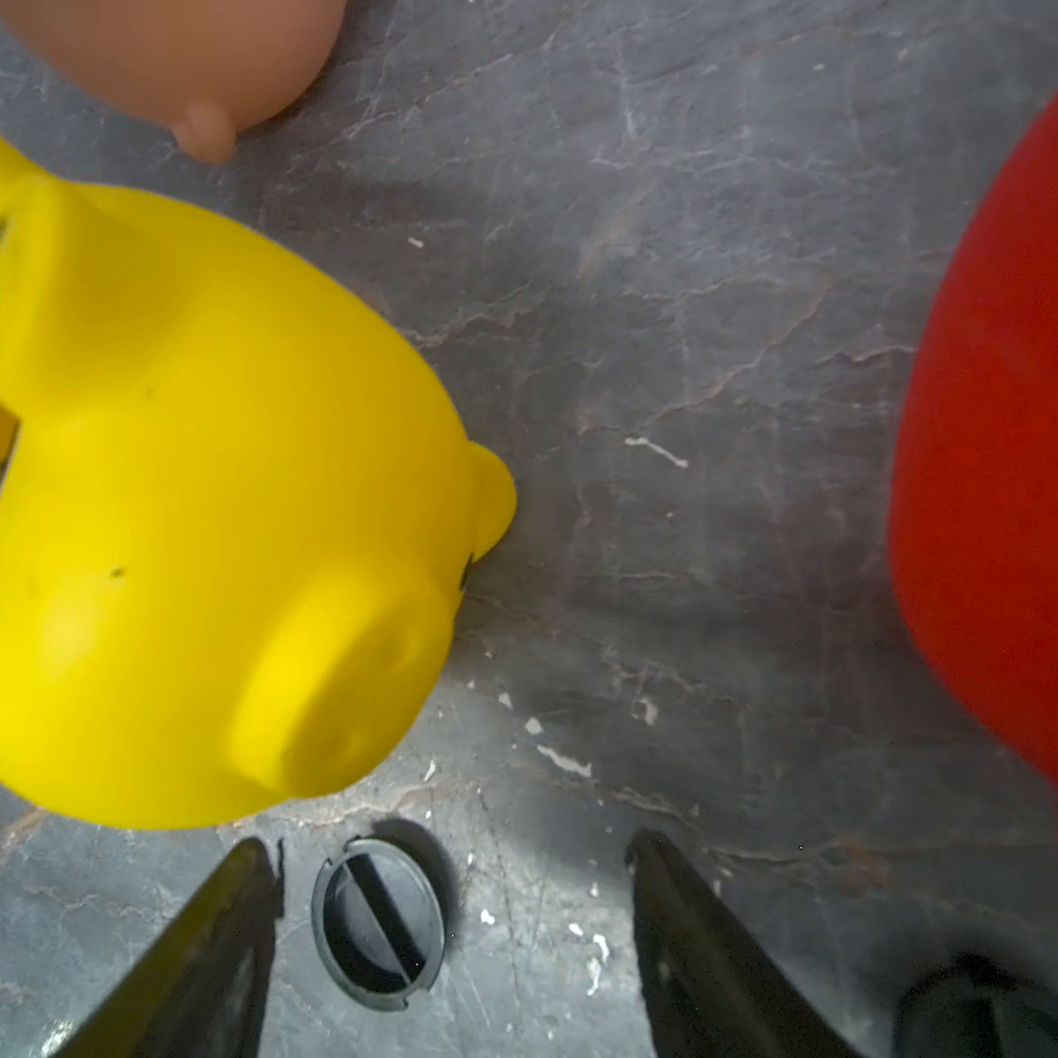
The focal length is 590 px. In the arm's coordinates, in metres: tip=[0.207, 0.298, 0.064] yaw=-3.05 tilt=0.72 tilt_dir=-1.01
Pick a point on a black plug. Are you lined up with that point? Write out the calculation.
Black plug: at (381, 920)
Going straight down, the gripper lands at: (536, 786)
Gap right in the image ≈ -0.041 m
Gap up in the image ≈ -0.034 m
Image right, in the arm's axes = (cos(yaw), sin(yaw)) = (cos(-3.05), sin(-3.05)) = (-0.996, -0.091)
Image up, in the arm's axes = (-sin(yaw), cos(yaw)) = (0.091, -0.996)
Move = gap right × image right + gap up × image up = -0.041 × (-0.996, -0.091) + (-0.034) × (0.091, -0.996) = (0.038, 0.038) m
Target = tip + move = (0.207, 0.298) + (0.038, 0.038) = (0.245, 0.336) m
Distance to move = √(0.038² + 0.038²) = 0.054 m
Lined up (within 0.02 m)? 0.054 ≥ 0.02, so no
